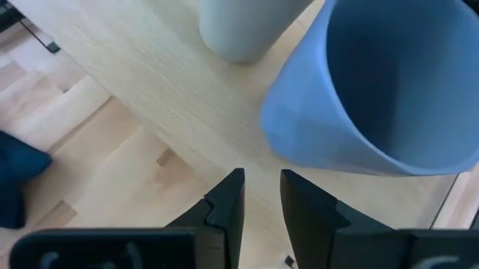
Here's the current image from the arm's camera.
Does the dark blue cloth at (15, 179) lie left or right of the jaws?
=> left
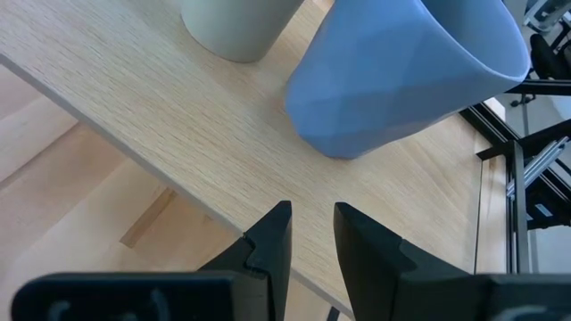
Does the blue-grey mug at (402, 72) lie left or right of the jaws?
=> right
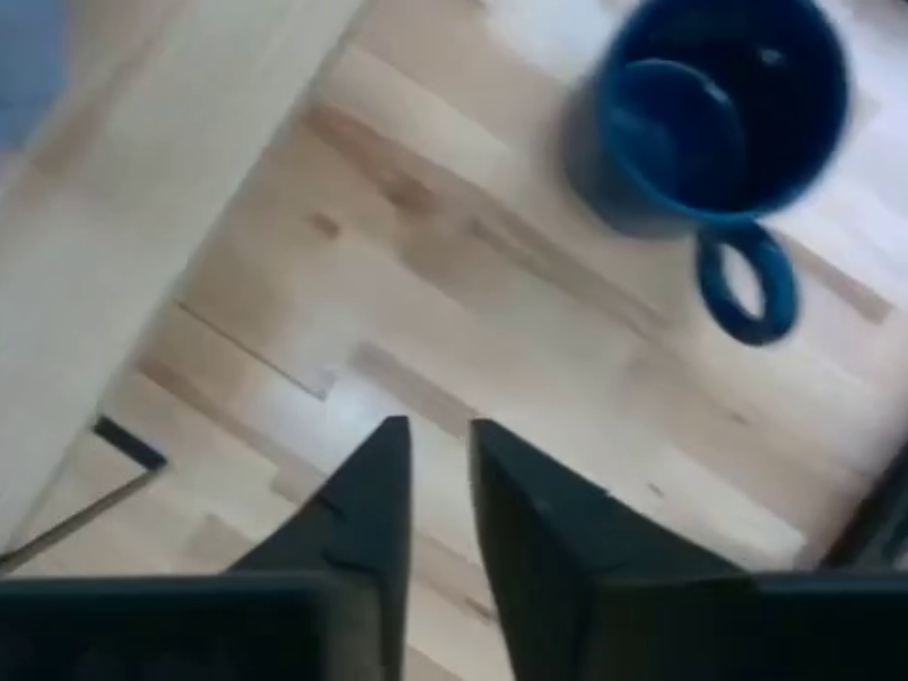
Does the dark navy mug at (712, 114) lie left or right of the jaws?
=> right
